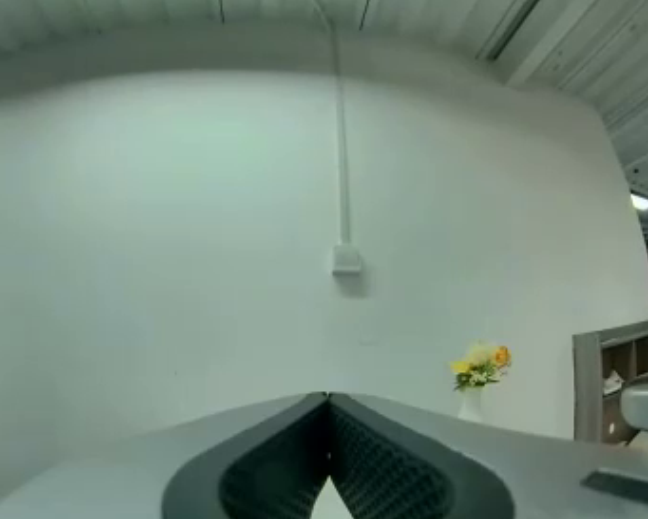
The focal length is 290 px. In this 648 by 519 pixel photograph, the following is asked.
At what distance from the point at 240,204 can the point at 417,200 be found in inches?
25.36

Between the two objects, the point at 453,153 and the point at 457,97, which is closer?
the point at 453,153

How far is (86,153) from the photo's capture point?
907 millimetres

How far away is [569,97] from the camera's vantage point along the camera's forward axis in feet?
4.830

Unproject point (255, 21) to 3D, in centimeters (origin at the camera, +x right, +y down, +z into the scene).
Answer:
(-35.6, -121.7, 119.5)

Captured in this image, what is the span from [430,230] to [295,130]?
2.103ft

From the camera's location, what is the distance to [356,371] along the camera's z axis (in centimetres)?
85.9

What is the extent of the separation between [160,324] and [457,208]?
1134 millimetres

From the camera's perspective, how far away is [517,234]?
1.078 metres

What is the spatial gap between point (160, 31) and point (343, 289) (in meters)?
1.556

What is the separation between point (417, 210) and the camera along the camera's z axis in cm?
103.0

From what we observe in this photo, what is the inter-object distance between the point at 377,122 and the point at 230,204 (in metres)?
0.682

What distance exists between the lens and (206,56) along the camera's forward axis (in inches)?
43.09

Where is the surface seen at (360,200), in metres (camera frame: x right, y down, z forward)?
(0.129, -0.211, 1.005)

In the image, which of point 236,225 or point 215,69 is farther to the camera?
point 215,69

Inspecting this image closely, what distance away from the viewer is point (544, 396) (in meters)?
0.923

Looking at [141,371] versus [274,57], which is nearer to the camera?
[141,371]

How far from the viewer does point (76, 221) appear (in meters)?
0.842

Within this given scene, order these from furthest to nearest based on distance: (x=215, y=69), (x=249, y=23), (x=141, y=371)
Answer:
(x=249, y=23) → (x=215, y=69) → (x=141, y=371)

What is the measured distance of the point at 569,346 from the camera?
3.254 feet

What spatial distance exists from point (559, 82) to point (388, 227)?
6.000ft

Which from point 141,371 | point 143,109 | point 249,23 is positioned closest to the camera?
point 141,371

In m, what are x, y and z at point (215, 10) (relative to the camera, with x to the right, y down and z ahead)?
(-0.551, -1.251, 1.118)
